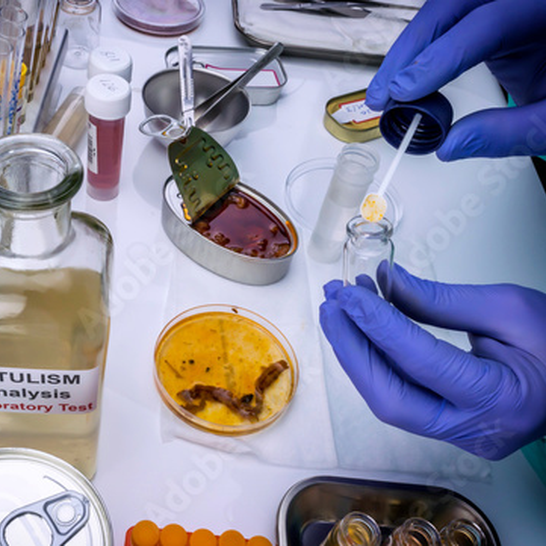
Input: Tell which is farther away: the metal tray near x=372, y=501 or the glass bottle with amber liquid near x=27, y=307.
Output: the metal tray
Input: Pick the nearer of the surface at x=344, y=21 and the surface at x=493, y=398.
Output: the surface at x=493, y=398
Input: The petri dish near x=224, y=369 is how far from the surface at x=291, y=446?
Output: 6.0 centimeters
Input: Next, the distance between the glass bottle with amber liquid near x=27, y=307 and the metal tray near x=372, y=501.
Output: 22.3 centimeters
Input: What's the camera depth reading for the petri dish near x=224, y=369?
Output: 58.7 centimeters
